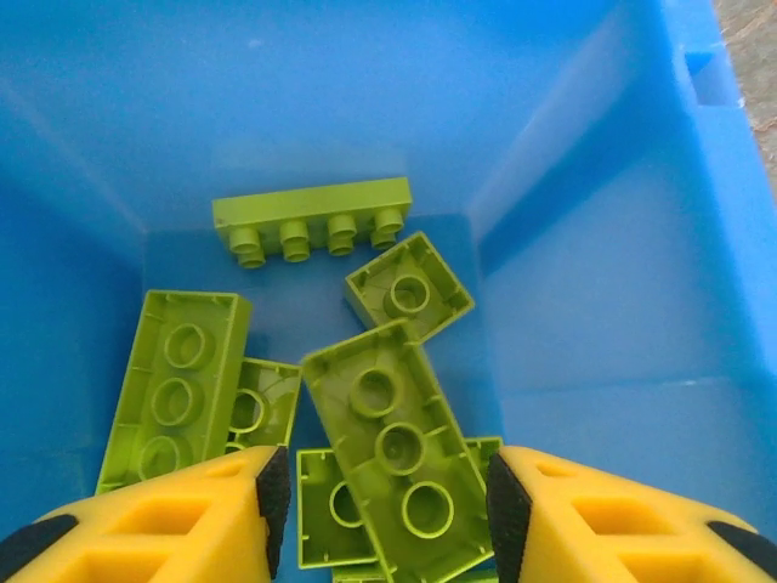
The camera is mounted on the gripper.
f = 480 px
Of two statements, 'the lime green plastic brick near (179, 388) is left of the centre' and 'the lime green plastic brick near (179, 388) is right of the centre', which is false, the first or the second? -> the second
Imagine wiping the image blank with a sideways stroke beginning at the left border. Does the lime green plastic brick near (179, 388) vanish ahead of the centre point? -> yes
Is the pixel column number of the container near (571, 140) higher than that of the image's centre column? -> yes
